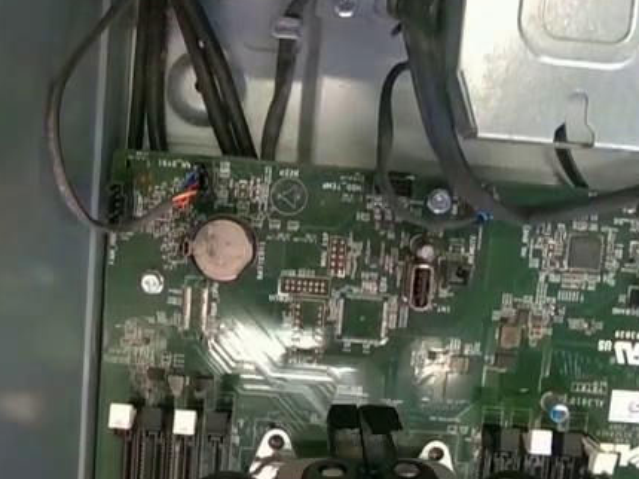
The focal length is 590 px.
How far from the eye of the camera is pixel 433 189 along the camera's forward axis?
200mm

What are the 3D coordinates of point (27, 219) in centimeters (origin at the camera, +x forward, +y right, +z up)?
(15.1, -7.5, 0.5)

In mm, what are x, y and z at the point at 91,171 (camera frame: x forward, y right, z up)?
(190, -74, 22)

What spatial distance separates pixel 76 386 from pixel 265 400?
6.3 centimetres

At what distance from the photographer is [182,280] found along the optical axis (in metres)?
0.205

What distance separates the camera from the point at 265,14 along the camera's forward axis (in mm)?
208

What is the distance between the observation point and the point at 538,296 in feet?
0.677

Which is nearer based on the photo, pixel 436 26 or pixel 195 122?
pixel 436 26

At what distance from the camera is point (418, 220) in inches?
7.86

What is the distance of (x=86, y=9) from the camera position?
0.562 ft

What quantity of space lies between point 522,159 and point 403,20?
10.3 centimetres

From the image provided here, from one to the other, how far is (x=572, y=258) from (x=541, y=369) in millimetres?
41

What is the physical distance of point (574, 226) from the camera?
20.3cm

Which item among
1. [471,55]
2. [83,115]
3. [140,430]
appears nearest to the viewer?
[471,55]

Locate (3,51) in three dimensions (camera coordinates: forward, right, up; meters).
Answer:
(0.130, -0.071, 0.042)

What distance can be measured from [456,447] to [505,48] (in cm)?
15.0

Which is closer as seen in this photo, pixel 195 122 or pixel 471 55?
pixel 471 55

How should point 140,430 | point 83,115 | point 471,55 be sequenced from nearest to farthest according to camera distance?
point 471,55, point 83,115, point 140,430

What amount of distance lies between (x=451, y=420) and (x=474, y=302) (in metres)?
0.043

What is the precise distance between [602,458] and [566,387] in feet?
0.086

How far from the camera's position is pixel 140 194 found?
200 millimetres

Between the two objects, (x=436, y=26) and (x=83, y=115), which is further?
(x=83, y=115)

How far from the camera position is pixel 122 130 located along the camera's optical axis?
0.207 m
